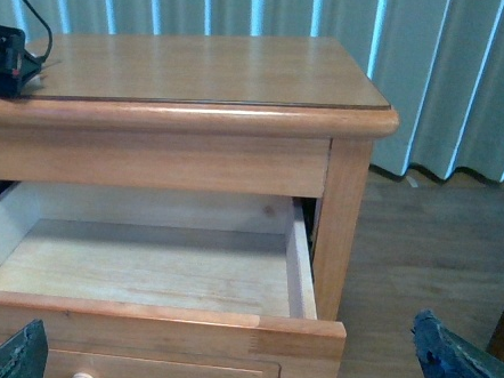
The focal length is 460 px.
| jaw tips to the drawer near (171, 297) forward along the approach axis | 307 mm. |
| forward reach from the jaw tips to the wooden nightstand | 338 mm. |
